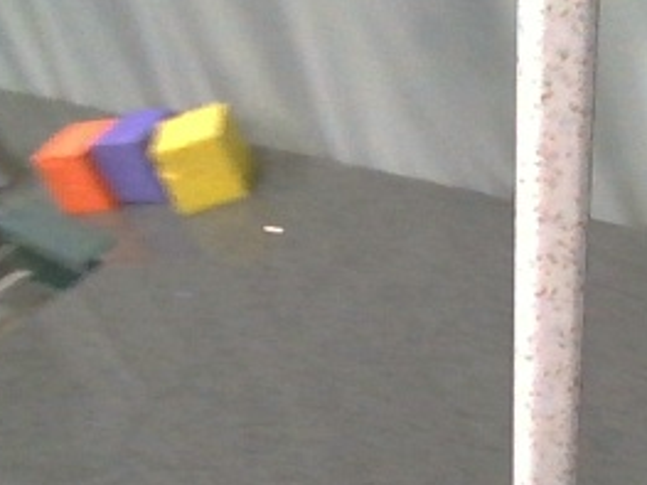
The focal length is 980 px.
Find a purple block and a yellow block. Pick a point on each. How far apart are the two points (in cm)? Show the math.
Purple block: pixel (121, 156), depth ≈ 79.3 cm
Yellow block: pixel (202, 161), depth ≈ 77.1 cm
Difference in the image plane ≈ 7.2 cm
Depth difference = 79.3 − 77.1 = 2.2 cm
Distance = √(difference in the image plane² + depth difference²) = √(7.2² + 2.2²) = 7.5 cm
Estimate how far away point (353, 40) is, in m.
0.682
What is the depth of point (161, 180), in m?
0.800
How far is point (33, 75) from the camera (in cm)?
108.4
